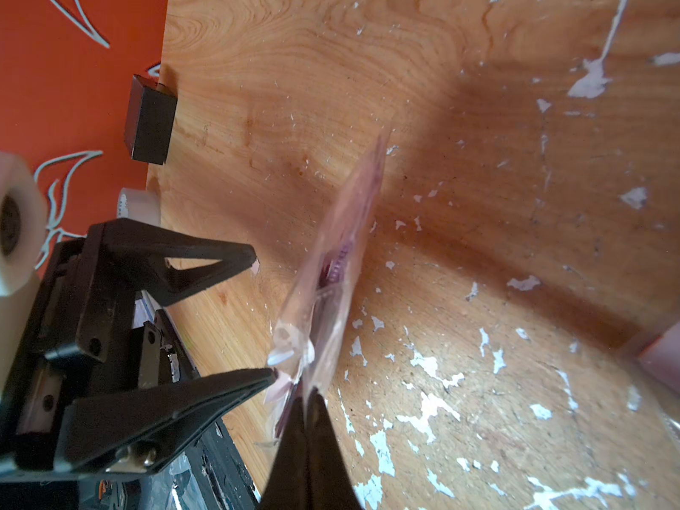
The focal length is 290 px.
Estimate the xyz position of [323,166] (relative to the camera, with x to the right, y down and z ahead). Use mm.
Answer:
(-13, -61, 208)

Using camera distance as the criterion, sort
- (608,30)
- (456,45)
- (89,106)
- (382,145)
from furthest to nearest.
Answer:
1. (89,106)
2. (382,145)
3. (456,45)
4. (608,30)

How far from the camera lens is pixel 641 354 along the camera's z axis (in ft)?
0.371

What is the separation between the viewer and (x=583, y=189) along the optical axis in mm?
121

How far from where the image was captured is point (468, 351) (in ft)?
0.487

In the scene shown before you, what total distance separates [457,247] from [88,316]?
0.177 metres

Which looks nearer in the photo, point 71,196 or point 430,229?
point 430,229

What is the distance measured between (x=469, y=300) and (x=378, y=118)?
0.111m

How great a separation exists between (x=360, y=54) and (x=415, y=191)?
0.313 ft

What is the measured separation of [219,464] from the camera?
1.033 ft

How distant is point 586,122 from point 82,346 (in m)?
0.219

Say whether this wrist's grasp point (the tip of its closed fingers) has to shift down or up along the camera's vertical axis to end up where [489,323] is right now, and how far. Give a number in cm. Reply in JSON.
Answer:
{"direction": "up", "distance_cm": 1.9}

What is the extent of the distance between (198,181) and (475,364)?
344 millimetres

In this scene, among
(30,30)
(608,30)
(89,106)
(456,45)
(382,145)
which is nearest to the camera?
(608,30)

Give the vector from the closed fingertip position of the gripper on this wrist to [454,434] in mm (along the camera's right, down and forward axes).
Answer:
(67, 36, 58)

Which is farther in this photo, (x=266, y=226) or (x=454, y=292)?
(x=266, y=226)

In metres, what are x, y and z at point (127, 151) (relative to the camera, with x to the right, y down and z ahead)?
(-0.400, -0.180, 0.491)

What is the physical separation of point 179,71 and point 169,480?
566 mm

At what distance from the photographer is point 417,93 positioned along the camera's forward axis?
0.532ft

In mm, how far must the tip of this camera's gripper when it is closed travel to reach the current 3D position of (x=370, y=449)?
114

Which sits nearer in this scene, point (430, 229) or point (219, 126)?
point (430, 229)

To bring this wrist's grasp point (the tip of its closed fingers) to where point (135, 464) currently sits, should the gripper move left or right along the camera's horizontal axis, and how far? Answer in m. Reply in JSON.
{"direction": "left", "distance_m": 0.087}

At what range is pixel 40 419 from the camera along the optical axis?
101 mm

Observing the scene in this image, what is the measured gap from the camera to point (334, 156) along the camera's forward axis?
202 mm

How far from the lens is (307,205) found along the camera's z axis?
22.0cm

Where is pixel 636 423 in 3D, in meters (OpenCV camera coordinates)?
(0.103, 0.055, 0.114)

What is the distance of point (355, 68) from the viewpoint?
188 mm
